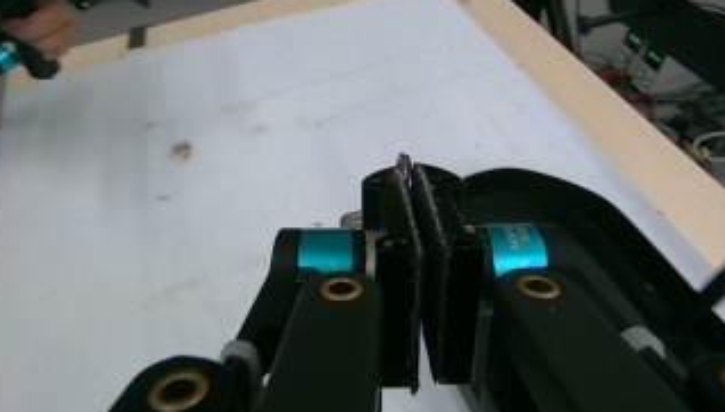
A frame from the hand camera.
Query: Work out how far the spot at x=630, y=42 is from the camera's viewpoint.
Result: Close to 56.7 inches.
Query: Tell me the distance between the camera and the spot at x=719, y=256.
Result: 14.4 inches from the camera.
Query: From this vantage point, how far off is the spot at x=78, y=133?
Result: 18.5 inches or so.
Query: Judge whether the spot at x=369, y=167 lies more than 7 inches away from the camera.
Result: yep
